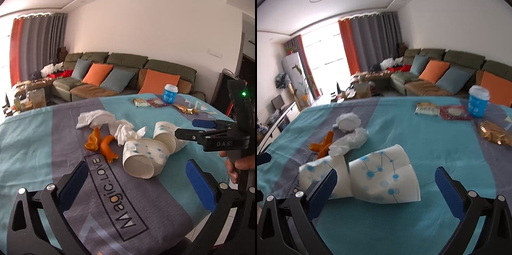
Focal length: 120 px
Operator: Please give distance of the spot at x=73, y=109 from the blue lidded cup at x=169, y=96. Use inches. Tell me briefly.
Robot: They're about 14.5 inches apart.
Operator: Of the green sofa at x=128, y=60 and the gold wrapper at x=186, y=109, which sits deeper in the scene? Tell me briefly.
Robot: The green sofa is the farther one.
Operator: between the blue lidded cup at x=169, y=96 and the spot at x=73, y=109 which is further from camera
Tell me briefly.
Robot: It's the blue lidded cup at x=169, y=96.
Operator: Determine the distance from the green sofa at x=128, y=60 to the spot at x=120, y=68. Use inches. Tell me briefly.
Robot: I get 6.8 inches.
Operator: Can you tell how far the spot at x=120, y=68 is from the camera (inches)? Tell me briefly.
Robot: 65.3 inches from the camera.
Operator: What distance separates the spot at x=237, y=110 from the camera (inches)? Tell me briefly.
Robot: It's roughly 4.5 inches from the lens.
